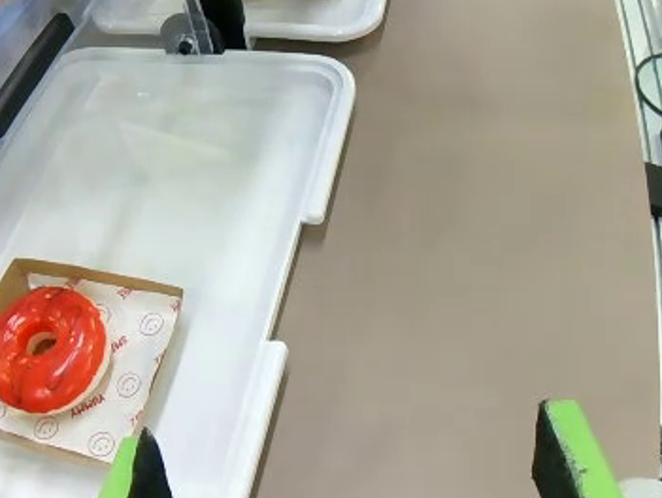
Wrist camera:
- Does point (329, 176) sit beyond the 110 centimeters mark from the camera? Reply YES or NO.
- NO.
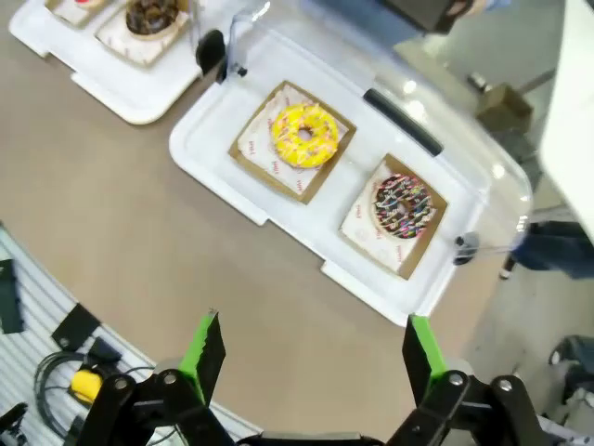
- Does point (423, 162) sit beyond the 92 centimeters mark from the camera? Reply YES or NO.
- NO.
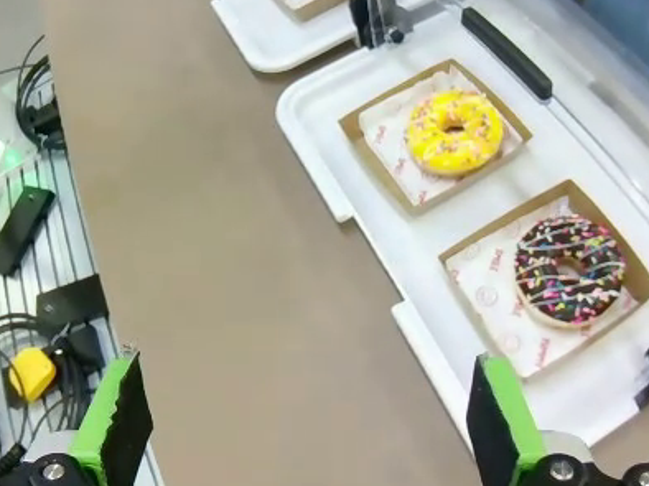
- Does point (134, 262) sit beyond the 30 centimeters mark from the camera? Reply YES or NO.
- YES.
